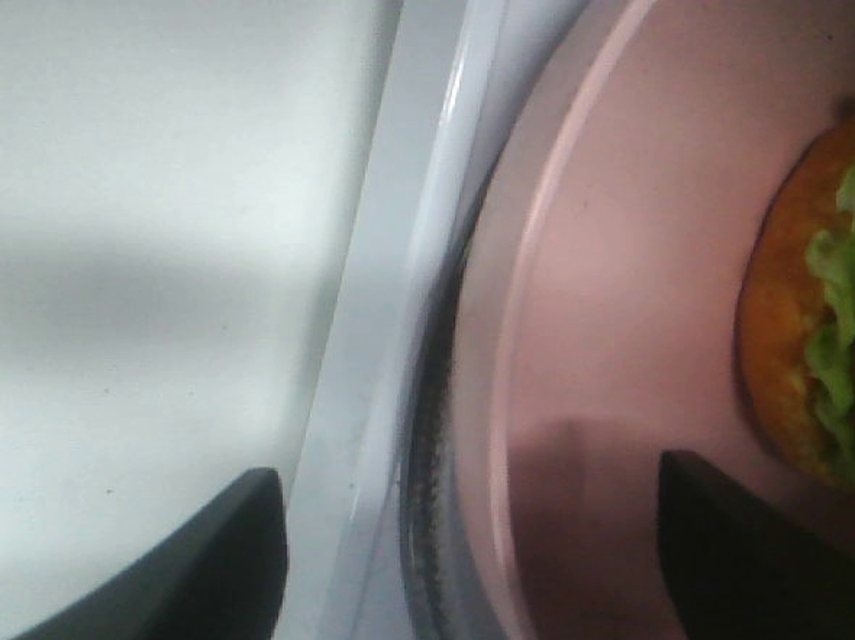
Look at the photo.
Would you be wrong to say the pink plate at <671, 115> is in neither the centre nor the left of the picture?
A) no B) yes
Answer: A
The pink plate at <671, 115> should sit in the middle of the final image. Adding canvas is not allowed, only trimming: which side, left or right?
A) right B) left
Answer: B
Which side edge of the image is the burger at <832, 307> close to, left or right?
A) left B) right
Answer: B
